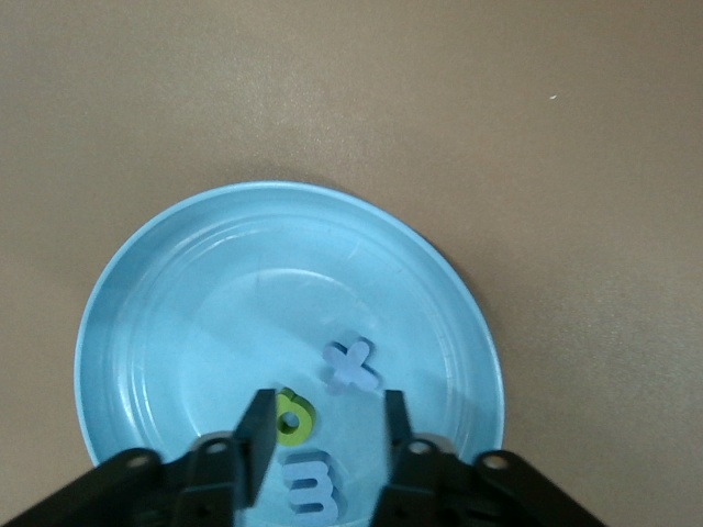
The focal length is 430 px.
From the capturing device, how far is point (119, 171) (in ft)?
0.71

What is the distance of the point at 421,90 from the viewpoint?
0.627 ft

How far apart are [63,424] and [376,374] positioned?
0.18 m

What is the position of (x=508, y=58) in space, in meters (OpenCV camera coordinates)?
(0.067, -0.092, 0.185)

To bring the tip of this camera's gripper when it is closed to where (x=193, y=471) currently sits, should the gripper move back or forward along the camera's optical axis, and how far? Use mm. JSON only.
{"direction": "back", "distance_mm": 59}

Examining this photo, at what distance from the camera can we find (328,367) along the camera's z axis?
21.0cm

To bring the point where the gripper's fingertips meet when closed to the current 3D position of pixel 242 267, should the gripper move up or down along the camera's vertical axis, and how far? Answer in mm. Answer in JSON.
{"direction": "up", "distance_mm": 63}

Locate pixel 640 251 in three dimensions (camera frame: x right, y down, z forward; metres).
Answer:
(0.128, -0.007, 0.188)

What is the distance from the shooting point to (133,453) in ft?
0.36

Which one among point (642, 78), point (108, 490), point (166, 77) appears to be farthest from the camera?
point (166, 77)

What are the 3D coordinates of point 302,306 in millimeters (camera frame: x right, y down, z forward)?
(-25, 19, 207)

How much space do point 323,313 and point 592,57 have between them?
0.16 meters

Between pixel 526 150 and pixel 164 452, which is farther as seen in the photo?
pixel 164 452

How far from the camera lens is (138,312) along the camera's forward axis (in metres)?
0.21

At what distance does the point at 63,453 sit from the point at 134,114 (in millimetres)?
195

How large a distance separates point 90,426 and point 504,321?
208 mm

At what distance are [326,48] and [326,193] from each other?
0.07 m

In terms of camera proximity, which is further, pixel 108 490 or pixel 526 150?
pixel 526 150

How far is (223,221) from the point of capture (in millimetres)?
197

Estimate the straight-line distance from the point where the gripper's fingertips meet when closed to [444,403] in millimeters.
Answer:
63

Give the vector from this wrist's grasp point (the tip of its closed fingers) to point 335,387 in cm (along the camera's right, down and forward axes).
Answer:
(0.1, -0.4, 4.5)

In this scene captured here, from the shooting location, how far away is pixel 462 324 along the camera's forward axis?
0.19 m

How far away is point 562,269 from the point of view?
19.3 cm

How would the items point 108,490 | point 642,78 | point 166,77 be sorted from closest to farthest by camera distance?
point 108,490, point 642,78, point 166,77

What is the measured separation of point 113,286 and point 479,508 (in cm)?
18.1

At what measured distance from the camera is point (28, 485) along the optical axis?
0.25 meters
